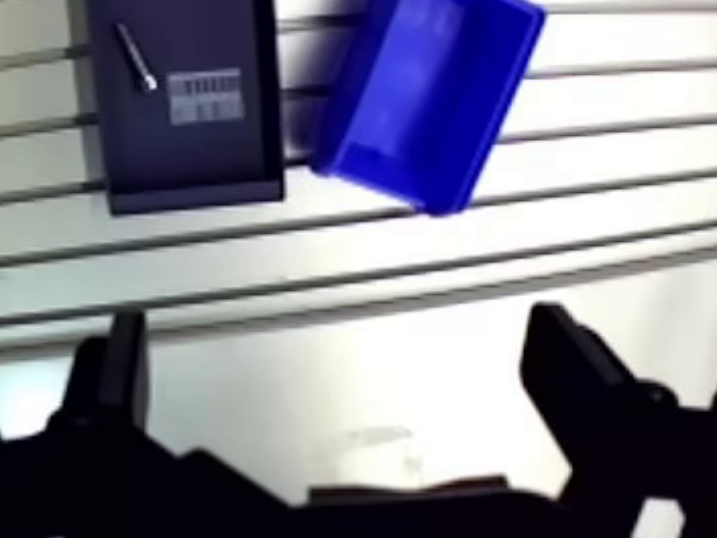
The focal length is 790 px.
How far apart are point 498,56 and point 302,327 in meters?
0.26

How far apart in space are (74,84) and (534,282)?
0.41 metres

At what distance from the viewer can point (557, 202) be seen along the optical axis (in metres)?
0.64

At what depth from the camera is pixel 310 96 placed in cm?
55.8

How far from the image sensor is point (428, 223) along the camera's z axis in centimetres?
61.7

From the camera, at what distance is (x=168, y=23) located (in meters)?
0.51

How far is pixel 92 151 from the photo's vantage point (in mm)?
533

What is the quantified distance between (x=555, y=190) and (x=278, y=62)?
0.26 metres

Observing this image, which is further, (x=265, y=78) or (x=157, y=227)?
(x=157, y=227)

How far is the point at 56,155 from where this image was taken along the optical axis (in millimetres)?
527

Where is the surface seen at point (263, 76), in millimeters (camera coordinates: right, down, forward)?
(-64, -133, 529)

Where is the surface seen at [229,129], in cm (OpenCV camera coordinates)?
(-9.1, -9.9, 54.3)

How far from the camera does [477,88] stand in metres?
0.55

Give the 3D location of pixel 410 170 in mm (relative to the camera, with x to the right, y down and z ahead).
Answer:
(40, -73, 586)

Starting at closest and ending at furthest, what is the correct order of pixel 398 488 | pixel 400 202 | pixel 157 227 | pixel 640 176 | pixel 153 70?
pixel 153 70
pixel 157 227
pixel 400 202
pixel 640 176
pixel 398 488

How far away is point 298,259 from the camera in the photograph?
0.60 m

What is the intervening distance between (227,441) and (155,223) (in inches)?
7.78

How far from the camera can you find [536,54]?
1.923 ft

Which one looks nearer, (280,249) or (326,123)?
(326,123)

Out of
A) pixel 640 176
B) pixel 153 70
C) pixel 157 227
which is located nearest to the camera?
pixel 153 70

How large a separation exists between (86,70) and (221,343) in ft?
0.76

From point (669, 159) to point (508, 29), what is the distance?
224 millimetres

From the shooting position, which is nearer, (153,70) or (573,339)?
(573,339)
